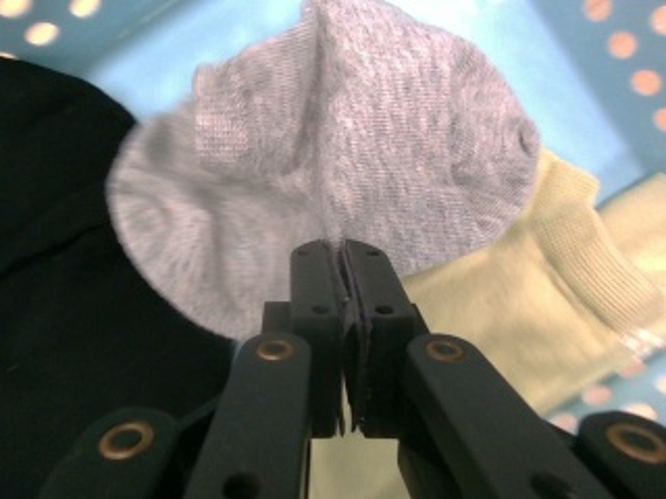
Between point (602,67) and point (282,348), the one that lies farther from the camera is point (602,67).
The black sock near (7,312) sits 12.6 centimetres from the camera.
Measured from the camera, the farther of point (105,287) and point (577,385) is point (577,385).
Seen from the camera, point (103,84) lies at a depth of 14.3 centimetres.
